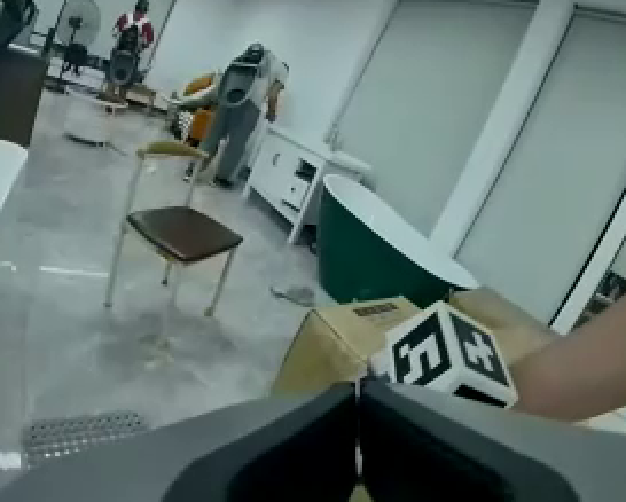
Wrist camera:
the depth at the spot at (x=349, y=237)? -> 2.06 m
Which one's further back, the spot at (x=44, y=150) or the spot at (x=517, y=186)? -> The spot at (x=44, y=150)
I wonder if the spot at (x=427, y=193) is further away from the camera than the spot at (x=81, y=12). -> No
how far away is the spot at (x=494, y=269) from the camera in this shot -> 2.07 m
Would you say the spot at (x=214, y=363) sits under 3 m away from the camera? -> Yes
